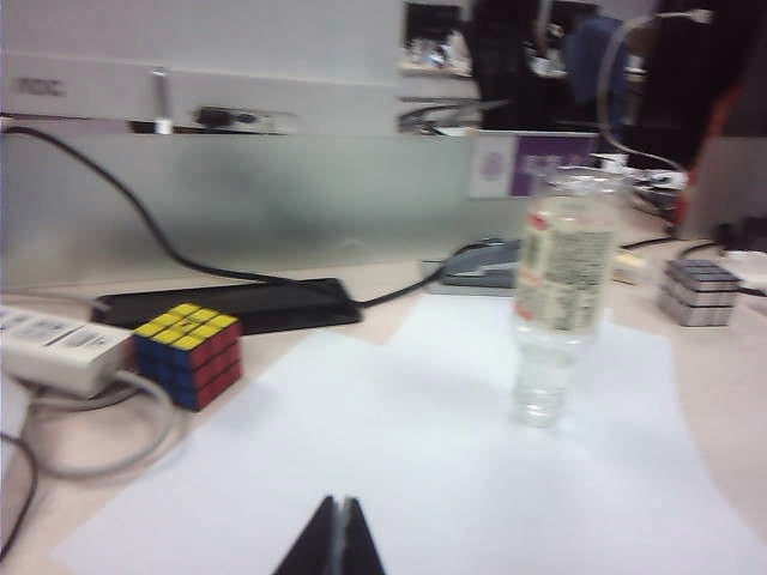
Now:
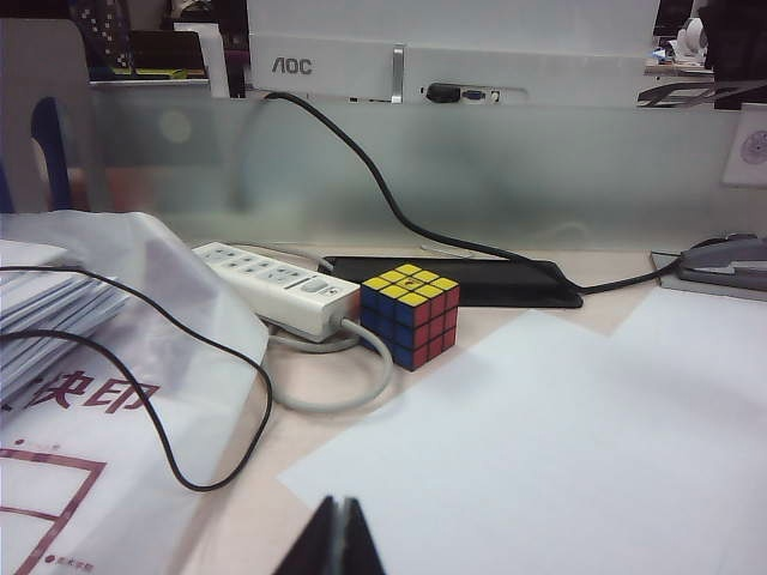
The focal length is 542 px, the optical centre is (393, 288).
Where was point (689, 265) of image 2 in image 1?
[449, 271]
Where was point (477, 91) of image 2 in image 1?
[248, 115]
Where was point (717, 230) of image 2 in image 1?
[470, 236]
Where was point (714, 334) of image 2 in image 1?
[467, 331]
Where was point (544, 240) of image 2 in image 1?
[328, 257]
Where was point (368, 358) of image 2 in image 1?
[149, 406]
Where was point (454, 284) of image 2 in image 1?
[233, 320]
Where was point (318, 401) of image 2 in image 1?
[93, 464]
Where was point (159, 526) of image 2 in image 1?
out of view
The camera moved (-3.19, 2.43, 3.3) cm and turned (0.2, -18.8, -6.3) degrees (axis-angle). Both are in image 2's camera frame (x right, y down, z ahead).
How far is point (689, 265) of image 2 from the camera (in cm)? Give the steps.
Match in image 1: (449, 271)
Lens distortion: small
Corrected for the turn = (449, 271) rotated by (-0.2, 18.8, 6.3) degrees = (644, 289)
Disparity in x = 644 − 689 = -45 px
Pixels from centre = 644 − 393 = 251 px
Depth = (focal length × move right − pixels from centre × move ahead) / disparity = (542 × (-3.19) − 251 × 3.3) / (-45) = (-1728.98 − 828.3) / (-45) = -2557.28 / (-45) = 56.8 cm
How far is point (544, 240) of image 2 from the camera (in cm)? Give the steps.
Match in image 1: (328, 257)
Lens distortion: small
Corrected for the turn = (328, 257) rotated by (-0.2, 18.8, 6.3) degrees = (511, 261)
Disparity in x = 511 − 544 = -33 px
Pixels from centre = 511 − 393 = 118 px
Depth = (focal length × move right − pixels from centre × move ahead) / disparity = (542 × (-3.19) − 118 × 3.3) / (-33) = (-1728.98 − 389.4) / (-33) = -2118.38 / (-33) = 64.2 cm
